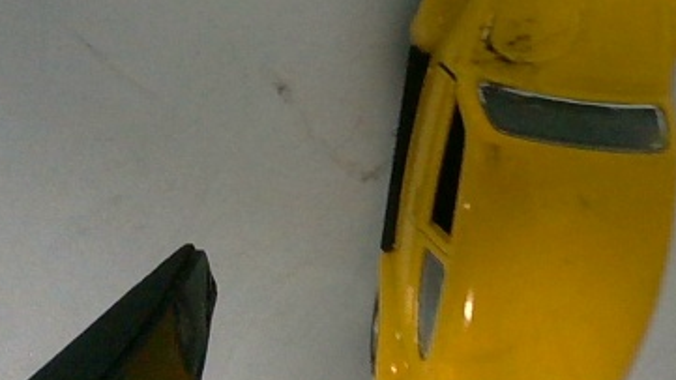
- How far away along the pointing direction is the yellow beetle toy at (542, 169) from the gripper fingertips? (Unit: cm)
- 0.6cm.
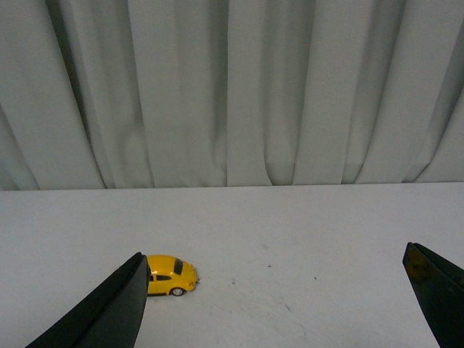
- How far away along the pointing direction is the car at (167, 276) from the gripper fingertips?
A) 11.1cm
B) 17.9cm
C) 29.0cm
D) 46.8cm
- B
